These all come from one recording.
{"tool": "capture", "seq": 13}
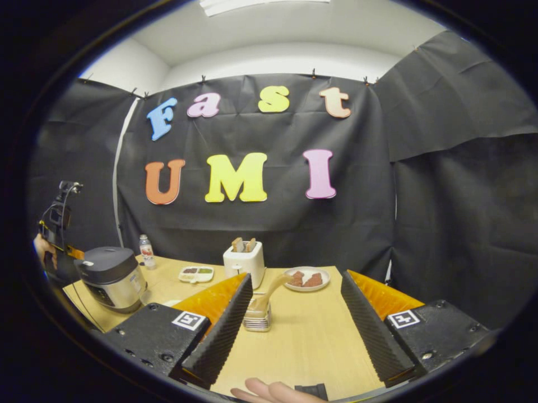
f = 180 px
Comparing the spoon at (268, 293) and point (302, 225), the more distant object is point (302, 225).
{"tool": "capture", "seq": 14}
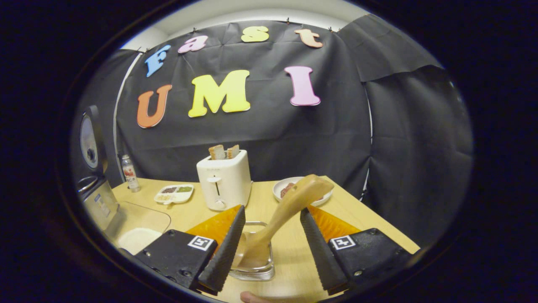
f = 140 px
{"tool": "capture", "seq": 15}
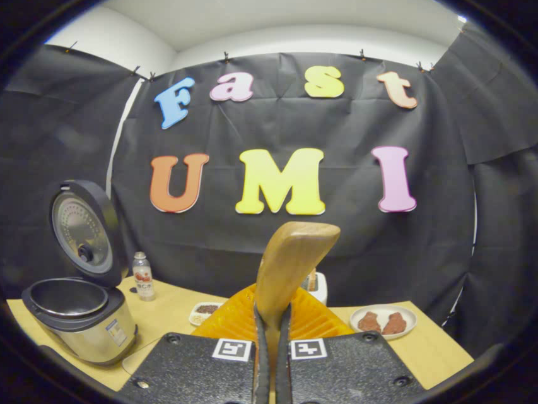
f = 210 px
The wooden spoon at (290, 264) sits eighty-two millimetres from the camera.
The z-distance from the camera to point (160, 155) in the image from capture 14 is six hundred fifteen millimetres.
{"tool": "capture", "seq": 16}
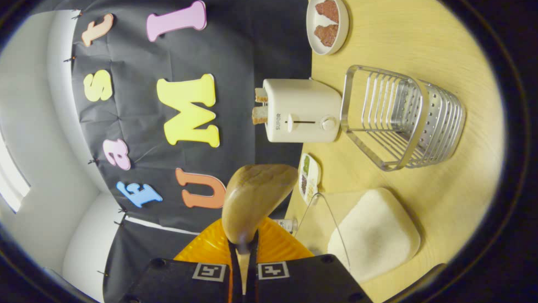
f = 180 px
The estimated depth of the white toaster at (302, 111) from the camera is three hundred thirty-three millimetres.
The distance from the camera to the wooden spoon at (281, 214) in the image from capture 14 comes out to one hundred twenty millimetres.
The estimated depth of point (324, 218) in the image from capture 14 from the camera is one hundred one millimetres.
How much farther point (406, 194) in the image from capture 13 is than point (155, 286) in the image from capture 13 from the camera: two hundred seventeen millimetres.
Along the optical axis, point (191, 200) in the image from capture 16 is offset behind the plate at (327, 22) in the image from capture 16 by six hundred forty-nine millimetres.
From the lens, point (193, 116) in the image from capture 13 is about nine hundred ninety-four millimetres away.
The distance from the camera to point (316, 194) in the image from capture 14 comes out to one hundred ten millimetres.
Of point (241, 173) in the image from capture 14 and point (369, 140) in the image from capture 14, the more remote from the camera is point (369, 140) in the image from capture 14.
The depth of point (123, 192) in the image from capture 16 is nine hundred fifty millimetres.
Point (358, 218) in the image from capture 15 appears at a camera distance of seven hundred five millimetres.
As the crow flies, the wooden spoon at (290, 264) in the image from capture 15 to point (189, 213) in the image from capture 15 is eight hundred twenty-one millimetres.
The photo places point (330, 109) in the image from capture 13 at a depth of nine hundred thirty-eight millimetres.
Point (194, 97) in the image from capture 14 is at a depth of six hundred thirteen millimetres.
